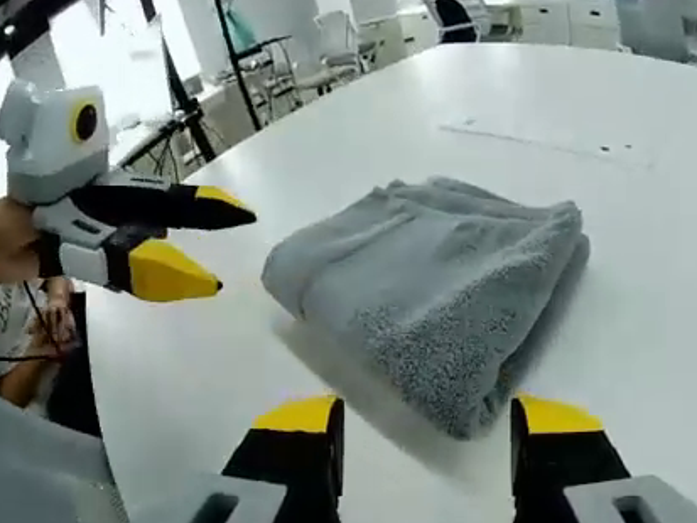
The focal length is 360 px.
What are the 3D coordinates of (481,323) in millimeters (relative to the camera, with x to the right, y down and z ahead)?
(66, 32, 168)

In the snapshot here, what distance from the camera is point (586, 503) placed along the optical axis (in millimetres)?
45

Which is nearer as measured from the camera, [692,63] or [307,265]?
[307,265]

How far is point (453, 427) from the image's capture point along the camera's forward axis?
0.507 ft

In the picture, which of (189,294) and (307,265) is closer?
(189,294)

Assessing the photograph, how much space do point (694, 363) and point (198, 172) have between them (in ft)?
2.708

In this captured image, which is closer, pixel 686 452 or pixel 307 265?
pixel 686 452

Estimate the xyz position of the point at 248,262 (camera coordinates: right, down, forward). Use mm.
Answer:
(-110, 2, 381)

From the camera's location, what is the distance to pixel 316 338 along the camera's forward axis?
0.272 meters

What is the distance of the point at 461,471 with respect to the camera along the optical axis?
16.3 cm

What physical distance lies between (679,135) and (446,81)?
18.61 inches

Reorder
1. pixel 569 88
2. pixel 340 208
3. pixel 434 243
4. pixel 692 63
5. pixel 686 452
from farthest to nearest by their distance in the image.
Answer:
pixel 692 63
pixel 569 88
pixel 340 208
pixel 434 243
pixel 686 452

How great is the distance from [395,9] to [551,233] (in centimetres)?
491.2

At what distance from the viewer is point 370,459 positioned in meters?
0.188

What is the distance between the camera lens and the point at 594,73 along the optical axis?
1.657 ft

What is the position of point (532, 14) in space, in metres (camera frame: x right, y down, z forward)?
(1.307, -1.901, 1.963)

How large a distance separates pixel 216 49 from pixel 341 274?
476.3 cm

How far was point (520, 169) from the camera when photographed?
1.119ft

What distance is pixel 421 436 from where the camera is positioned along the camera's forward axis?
0.188 metres

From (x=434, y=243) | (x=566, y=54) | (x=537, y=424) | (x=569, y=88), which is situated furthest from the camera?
(x=566, y=54)

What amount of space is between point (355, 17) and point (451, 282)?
14.724 ft

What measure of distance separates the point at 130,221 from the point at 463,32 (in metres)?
2.559

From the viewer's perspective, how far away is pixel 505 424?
0.173m
